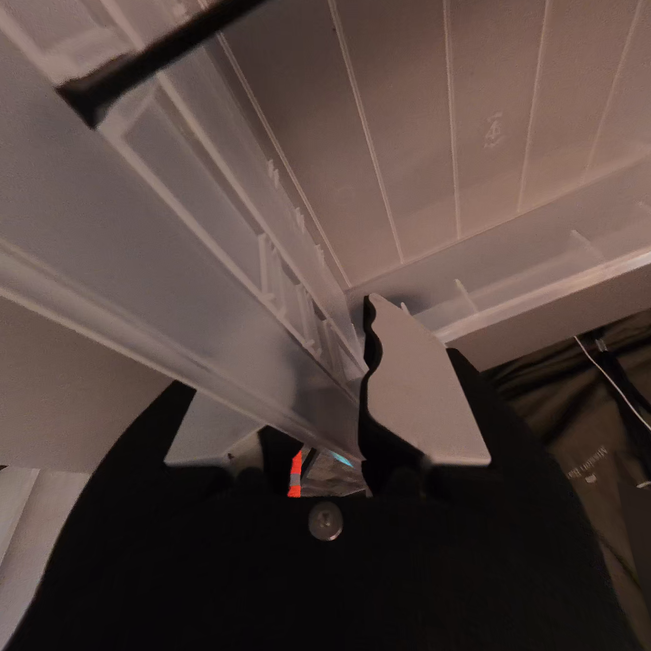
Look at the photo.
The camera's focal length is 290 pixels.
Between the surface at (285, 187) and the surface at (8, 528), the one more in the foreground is the surface at (285, 187).
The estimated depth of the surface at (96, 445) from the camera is 0.278 metres.
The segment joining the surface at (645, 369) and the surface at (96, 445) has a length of 0.584 metres.
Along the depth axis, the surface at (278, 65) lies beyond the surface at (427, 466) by 0.032 metres.
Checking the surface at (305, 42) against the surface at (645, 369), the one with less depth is the surface at (305, 42).
